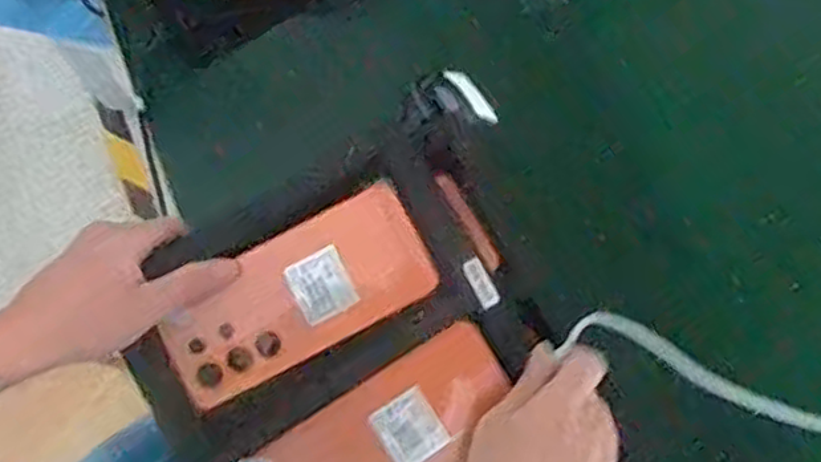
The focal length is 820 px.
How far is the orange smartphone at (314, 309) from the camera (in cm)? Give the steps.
Edges: (170, 363), (417, 230)
Real size parallel to the image plane ~ 17.9 cm
Size in the image = sqrt((417 - 170)**2 + (363 - 230)**2) = 281 px
Depth = focal length * real size / size in the image = 820 * 17.9 / 281 = 52.2 cm
